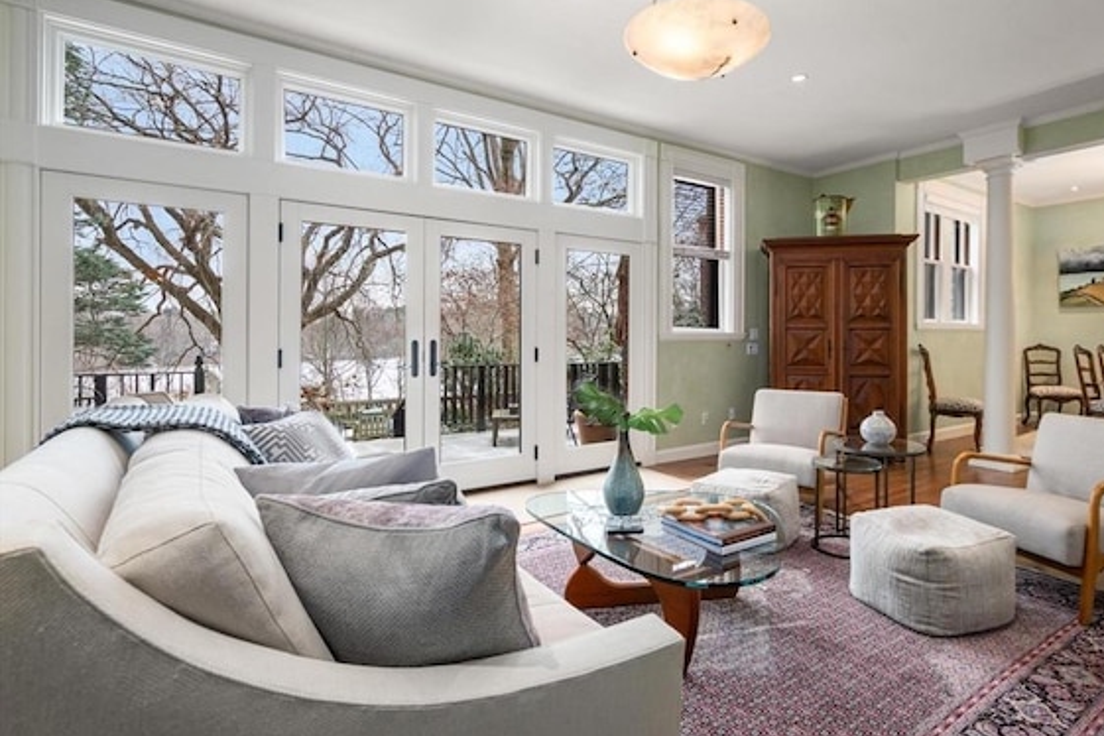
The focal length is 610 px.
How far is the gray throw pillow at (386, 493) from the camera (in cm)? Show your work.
Endpoints: (327, 494), (462, 494)
Actual size ≈ 30.9 cm
Size in the image = 462 - 327 = 135 px
Depth = focal length * actual size / size in the image = 610 * 30.9 / 135 = 139.6 cm
